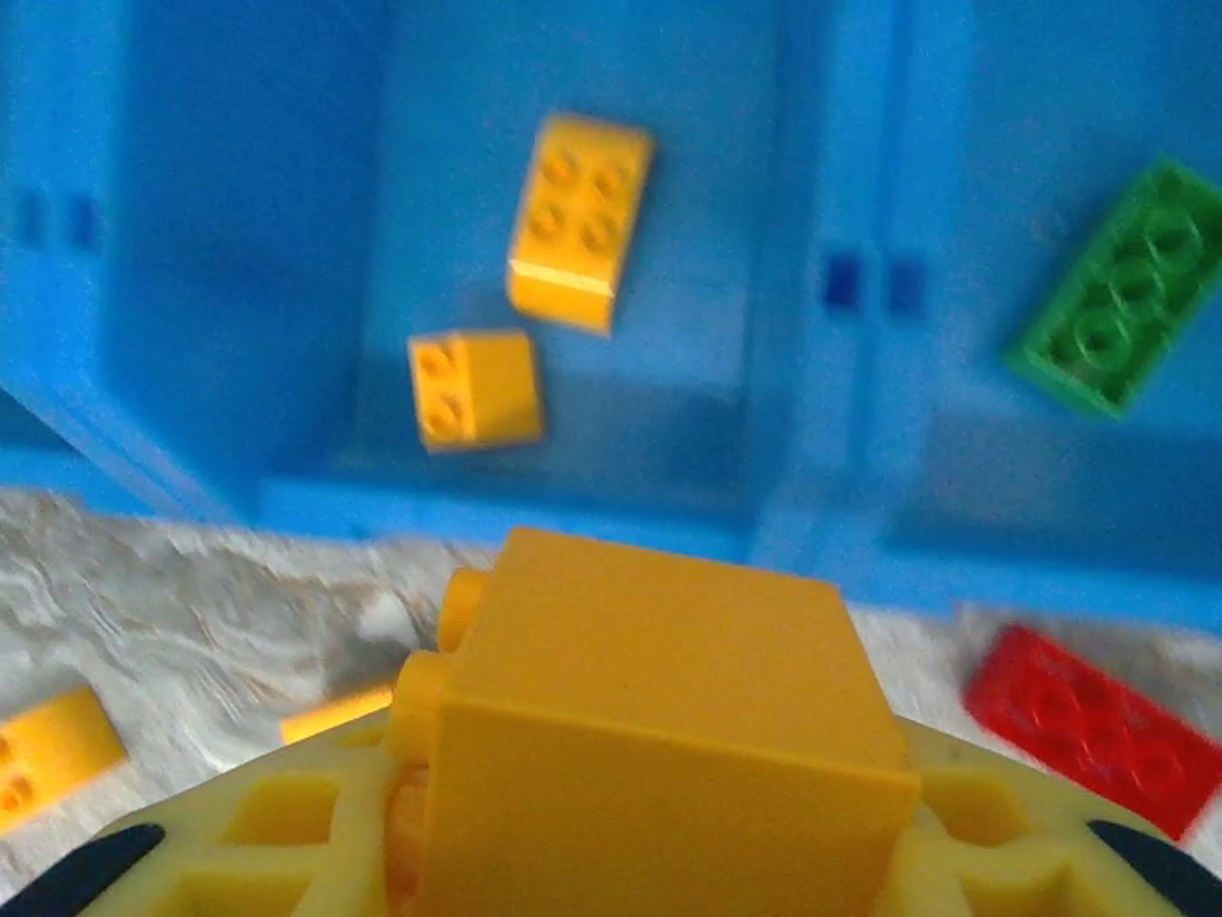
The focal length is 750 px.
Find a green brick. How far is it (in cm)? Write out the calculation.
Pixel: (1117, 287)
Endpoints: (1082, 253), (1185, 328)
Apparent span = sqrt((1185 - 1082)^2 + (328 - 253)^2) = 127 px
Physical span: about 3.3 cm
Depth = focal length * physical span / apparent span = 750 * 3.3 / 127 = 19.5 cm
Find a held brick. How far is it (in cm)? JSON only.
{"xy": [650, 709], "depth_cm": 5.7}
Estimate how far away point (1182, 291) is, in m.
0.201
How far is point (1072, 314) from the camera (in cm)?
20.6
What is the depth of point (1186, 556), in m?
0.215
